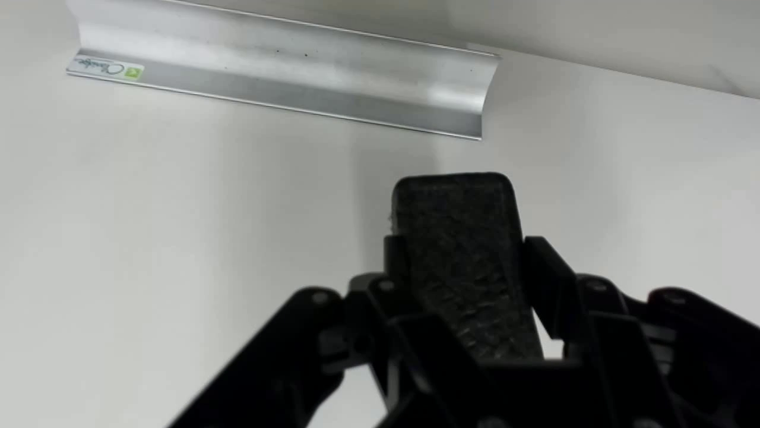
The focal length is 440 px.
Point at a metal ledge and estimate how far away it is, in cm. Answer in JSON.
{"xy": [173, 45], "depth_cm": 31.9}
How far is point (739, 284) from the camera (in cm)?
30.4
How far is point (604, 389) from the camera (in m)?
0.078
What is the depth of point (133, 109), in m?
0.309
